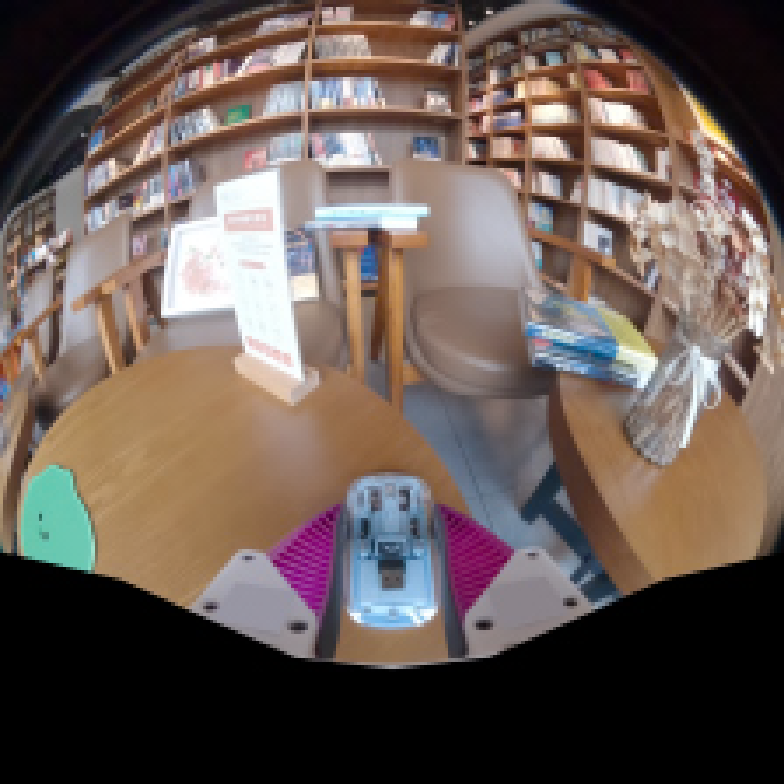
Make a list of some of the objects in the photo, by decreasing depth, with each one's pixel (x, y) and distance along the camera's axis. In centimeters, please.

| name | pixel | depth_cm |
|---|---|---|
| book stack | [330, 148] | 122.3 |
| brown leather chair | [460, 302] | 76.2 |
| framed picture | [197, 281] | 68.6 |
| book stack | [379, 215] | 51.3 |
| book stack | [565, 334] | 34.7 |
| white menu sign | [250, 211] | 20.6 |

